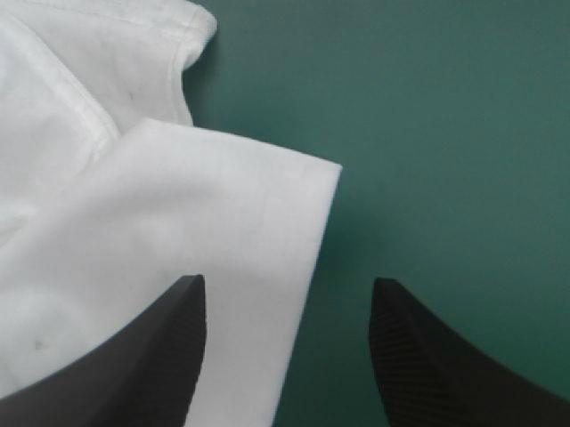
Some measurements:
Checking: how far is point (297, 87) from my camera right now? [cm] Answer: approximately 16.1cm
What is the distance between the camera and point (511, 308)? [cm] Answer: approximately 17.3cm
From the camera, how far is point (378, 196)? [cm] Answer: approximately 16.7cm
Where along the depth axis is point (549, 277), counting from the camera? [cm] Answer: approximately 17.2cm
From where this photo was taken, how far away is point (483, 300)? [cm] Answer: approximately 17.0cm
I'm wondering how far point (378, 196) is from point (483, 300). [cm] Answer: approximately 5.7cm
